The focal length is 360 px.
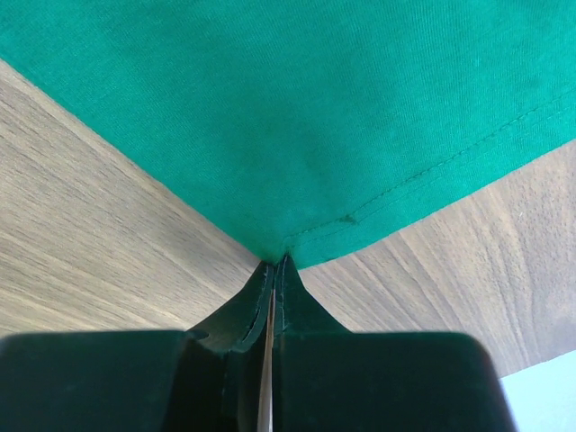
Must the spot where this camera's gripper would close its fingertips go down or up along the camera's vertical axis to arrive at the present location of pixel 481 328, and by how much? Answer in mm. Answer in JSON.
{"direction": "down", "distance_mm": 51}

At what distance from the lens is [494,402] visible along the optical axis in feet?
0.098

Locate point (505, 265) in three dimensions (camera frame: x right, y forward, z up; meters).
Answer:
(0.110, 0.180, -0.024)

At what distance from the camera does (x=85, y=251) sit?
128 mm

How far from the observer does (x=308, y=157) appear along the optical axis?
11.6 cm

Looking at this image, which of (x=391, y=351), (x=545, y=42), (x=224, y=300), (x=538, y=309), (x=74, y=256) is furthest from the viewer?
(x=538, y=309)

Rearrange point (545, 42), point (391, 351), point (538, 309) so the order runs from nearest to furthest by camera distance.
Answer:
point (391, 351) < point (545, 42) < point (538, 309)

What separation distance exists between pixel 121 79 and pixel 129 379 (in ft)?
0.272

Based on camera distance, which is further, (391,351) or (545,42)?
(545,42)

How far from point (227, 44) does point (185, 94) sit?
0.69 inches

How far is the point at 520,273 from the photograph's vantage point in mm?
188

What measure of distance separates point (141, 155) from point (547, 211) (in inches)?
6.65

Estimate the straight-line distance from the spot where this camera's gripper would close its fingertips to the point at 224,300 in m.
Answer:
0.031

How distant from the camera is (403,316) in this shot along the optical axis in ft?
0.646

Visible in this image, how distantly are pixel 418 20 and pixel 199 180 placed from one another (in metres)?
0.078

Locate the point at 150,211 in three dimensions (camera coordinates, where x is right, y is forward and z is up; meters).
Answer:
(-0.047, 0.121, 0.002)

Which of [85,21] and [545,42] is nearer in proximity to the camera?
[85,21]

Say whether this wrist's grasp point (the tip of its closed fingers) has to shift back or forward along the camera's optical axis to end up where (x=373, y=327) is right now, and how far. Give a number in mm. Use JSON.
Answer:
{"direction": "forward", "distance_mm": 52}

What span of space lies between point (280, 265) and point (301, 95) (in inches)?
2.43

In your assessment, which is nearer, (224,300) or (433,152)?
(433,152)

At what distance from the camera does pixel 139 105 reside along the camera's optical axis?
0.096m

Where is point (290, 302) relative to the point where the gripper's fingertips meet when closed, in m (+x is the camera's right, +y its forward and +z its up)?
(0.005, -0.054, -0.003)

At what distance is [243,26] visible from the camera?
87 mm

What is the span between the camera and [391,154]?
0.121m

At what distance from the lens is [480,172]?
0.434ft

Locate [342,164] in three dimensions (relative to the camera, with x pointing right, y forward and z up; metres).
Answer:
(0.018, 0.120, 0.018)

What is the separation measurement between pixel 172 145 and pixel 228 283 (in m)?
0.069
